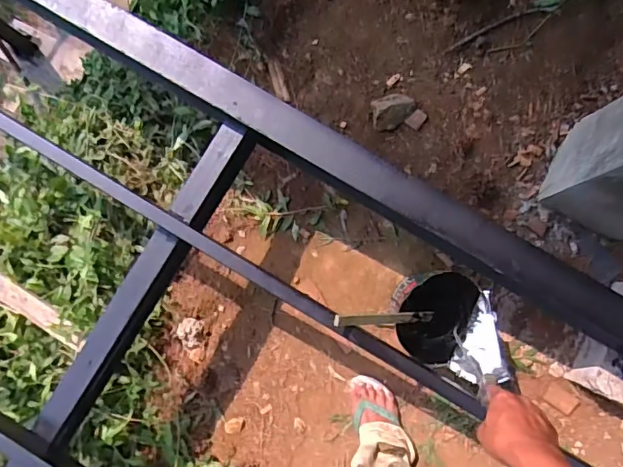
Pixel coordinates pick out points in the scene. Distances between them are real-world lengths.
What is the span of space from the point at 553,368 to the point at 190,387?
2.965 feet

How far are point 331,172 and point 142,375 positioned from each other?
2.497 feet

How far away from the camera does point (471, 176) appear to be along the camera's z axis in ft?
4.031

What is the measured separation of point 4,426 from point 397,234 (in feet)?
2.974

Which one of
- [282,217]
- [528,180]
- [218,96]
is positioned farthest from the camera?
[282,217]

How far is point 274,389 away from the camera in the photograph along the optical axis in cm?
130.1

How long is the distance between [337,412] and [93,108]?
106.3 centimetres

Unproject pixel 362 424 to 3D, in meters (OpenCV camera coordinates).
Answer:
(0.120, 0.444, 1.181)

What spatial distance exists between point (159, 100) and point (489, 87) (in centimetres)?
89.1

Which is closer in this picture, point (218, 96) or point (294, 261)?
point (218, 96)

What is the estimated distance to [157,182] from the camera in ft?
4.651

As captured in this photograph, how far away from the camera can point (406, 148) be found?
126.1 centimetres

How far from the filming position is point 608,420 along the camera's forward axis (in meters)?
1.125

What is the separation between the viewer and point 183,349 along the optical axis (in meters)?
1.361

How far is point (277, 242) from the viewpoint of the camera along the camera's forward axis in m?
1.344

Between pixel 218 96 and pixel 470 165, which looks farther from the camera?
pixel 470 165

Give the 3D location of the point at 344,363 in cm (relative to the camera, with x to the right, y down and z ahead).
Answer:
(8.3, 32.3, 125.8)

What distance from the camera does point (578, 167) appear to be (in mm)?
1005

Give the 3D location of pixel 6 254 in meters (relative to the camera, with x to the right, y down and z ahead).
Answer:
(-0.784, 0.053, 1.371)

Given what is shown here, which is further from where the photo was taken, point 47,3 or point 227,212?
point 227,212

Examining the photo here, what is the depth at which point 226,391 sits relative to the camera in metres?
1.337

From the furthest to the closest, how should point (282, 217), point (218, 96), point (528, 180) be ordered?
point (282, 217) → point (528, 180) → point (218, 96)

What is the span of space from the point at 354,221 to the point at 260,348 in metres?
0.406
